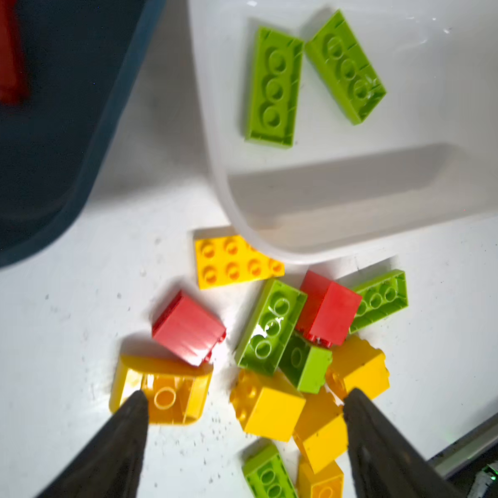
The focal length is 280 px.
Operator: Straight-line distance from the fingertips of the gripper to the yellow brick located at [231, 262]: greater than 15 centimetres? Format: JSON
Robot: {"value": false}
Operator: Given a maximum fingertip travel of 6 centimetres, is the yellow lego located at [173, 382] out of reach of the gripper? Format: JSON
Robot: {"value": true}
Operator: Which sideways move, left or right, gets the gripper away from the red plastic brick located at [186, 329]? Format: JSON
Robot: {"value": "right"}
